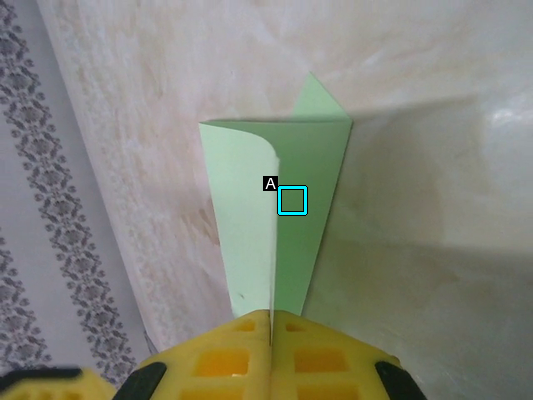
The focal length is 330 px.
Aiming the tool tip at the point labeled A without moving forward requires 0.6 cm to the right and 3.4 cm up.
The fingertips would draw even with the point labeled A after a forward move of 1.3 cm.
